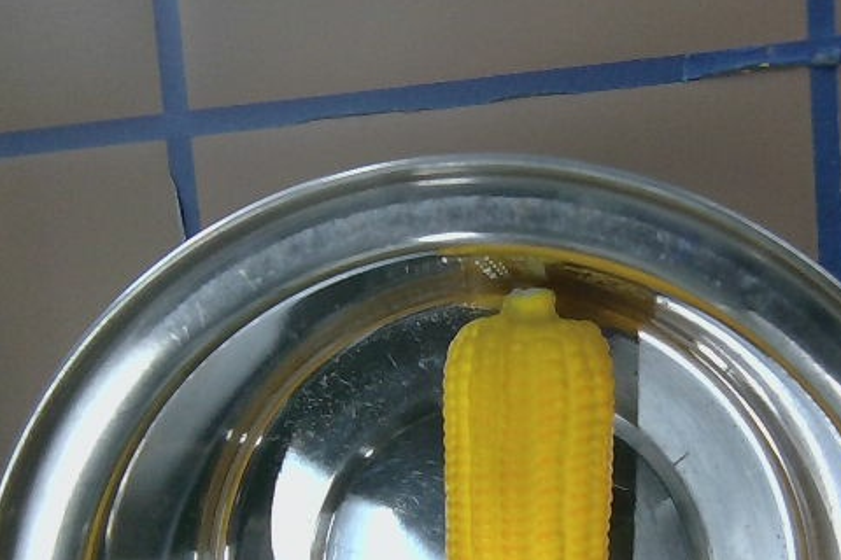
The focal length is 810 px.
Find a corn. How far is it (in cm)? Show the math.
Pixel: (528, 373)
Edges: (447, 553), (607, 553)
Size in pixels = 607 − 447 = 160 px
Actual size ≈ 4.6 cm
Depth = focal length × actual size / size in pixels = 810 × 4.6 / 160 = 23.3 cm
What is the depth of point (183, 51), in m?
0.310
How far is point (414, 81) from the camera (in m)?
0.305
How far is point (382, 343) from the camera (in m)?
0.264
